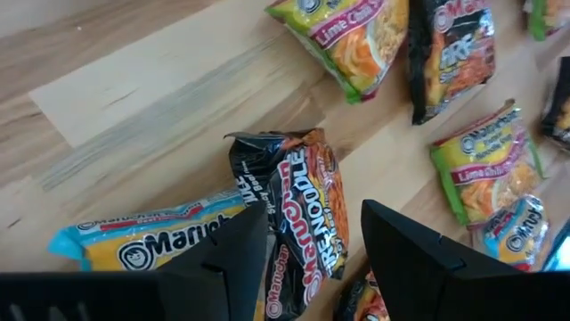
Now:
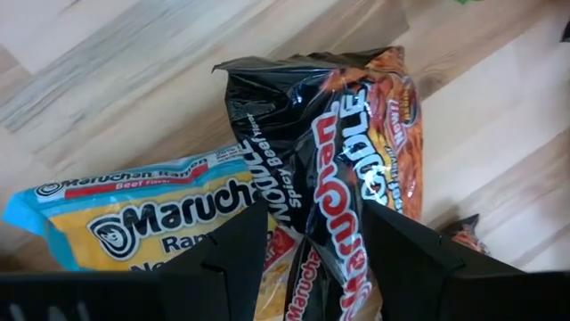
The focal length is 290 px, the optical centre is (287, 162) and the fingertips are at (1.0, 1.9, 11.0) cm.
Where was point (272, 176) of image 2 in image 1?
[256, 197]
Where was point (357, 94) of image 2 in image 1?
[299, 151]
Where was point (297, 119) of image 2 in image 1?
[269, 164]
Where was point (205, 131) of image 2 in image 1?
[194, 186]
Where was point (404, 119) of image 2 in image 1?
[328, 169]
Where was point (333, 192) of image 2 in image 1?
[292, 208]
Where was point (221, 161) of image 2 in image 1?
[212, 202]
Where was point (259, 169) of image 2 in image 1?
[248, 193]
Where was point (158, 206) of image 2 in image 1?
[171, 233]
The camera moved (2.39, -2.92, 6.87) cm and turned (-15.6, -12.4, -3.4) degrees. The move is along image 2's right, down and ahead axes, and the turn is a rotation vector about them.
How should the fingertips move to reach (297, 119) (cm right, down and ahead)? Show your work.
Match in image 1: (269, 164)
Lens distortion: small
Corrected for the turn = (269, 164) rotated by (15.6, 12.4, 3.4) degrees = (335, 83)
Parallax in x = 335 − 297 = 38 px
Pixels from centre = 335 − 287 = 48 px
Depth = (focal length × move right − pixels from centre × move ahead) ÷ parallax = (290 × 2.39 − 48 × 6.87) ÷ 38 = (693.1 − 329.76) ÷ 38 = 363.34 ÷ 38 = 9.6 cm
Right of the camera = (x − centre x) × depth ÷ focal length = (297 − 287) × 9.6 ÷ 290 = 0.3 cm
Down from the camera = (y − centre y) × depth ÷ focal length = (119 − 162) × 9.6 ÷ 290 = -1.4 cm
From the fingertips = (right, down, depth) − fingertips = (0.3, -1.4, 9.6) − (1.0, 1.9, 11.0) = (-0.7, -3.3, -1.4) cm
Is that point where the fingertips would close? no
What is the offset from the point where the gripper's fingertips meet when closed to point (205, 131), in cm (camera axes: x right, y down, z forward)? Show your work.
Match in image 1: (194, 186)
Lens distortion: small
Corrected for the turn = (194, 186) rotated by (15.6, 12.4, 3.4) degrees = (260, 103)
Parallax in x = 260 − 205 = 55 px
Pixels from centre = 260 − 287 = -27 px
Depth = (focal length × move right − pixels from centre × move ahead) ÷ parallax = (290 × 2.39 − (-27) × 6.87) ÷ 55 = (693.1 − (-185.49)) ÷ 55 = 878.59 ÷ 55 = 16.0 cm
Right of the camera = (x − centre x) × depth ÷ focal length = (205 − 287) × 16.0 ÷ 290 = -4.5 cm
Down from the camera = (y − centre y) × depth ÷ focal length = (131 − 162) × 16.0 ÷ 290 = -1.7 cm
From the fingertips = (right, down, depth) − fingertips = (-4.5, -1.7, 16.0) − (1.0, 1.9, 11.0) = (-5.5, -3.6, 5.0) cm
Is that point where the fingertips would close? no
